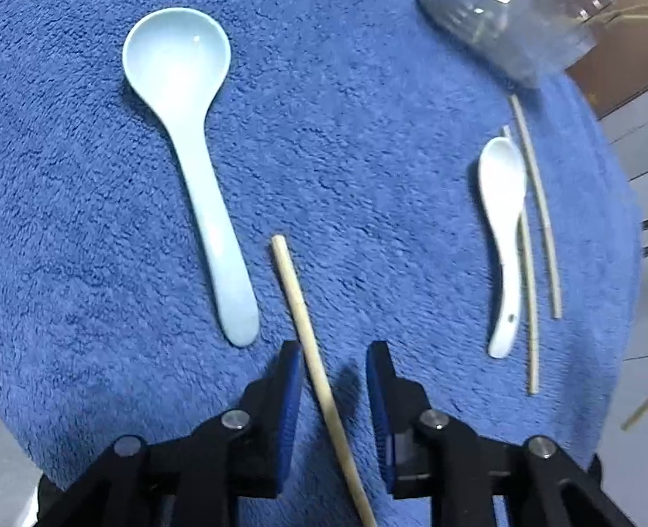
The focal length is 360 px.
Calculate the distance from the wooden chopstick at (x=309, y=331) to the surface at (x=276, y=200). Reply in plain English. Straight-line distance, the wooden chopstick at (x=309, y=331) to the surface at (x=276, y=200): 57 millimeters.
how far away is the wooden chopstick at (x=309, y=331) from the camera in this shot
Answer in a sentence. From the viewpoint of this photo, the wooden chopstick at (x=309, y=331) is 140 millimeters away.
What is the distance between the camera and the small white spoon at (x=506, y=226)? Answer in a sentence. In this image, the depth of the small white spoon at (x=506, y=226) is roughly 194 millimeters.
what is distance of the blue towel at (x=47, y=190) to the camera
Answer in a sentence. Looking through the camera, the blue towel at (x=47, y=190) is about 113 millimeters away.
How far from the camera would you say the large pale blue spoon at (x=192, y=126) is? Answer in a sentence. Relative to the camera, the large pale blue spoon at (x=192, y=126) sits at a depth of 135 millimeters.
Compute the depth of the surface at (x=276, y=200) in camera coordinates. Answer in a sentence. The z-distance from the camera to the surface at (x=276, y=200) is 153 millimeters.
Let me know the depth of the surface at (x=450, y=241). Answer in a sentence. The surface at (x=450, y=241) is at a depth of 186 millimeters.
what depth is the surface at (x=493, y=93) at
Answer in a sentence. In camera coordinates, the surface at (x=493, y=93) has a depth of 252 millimeters.
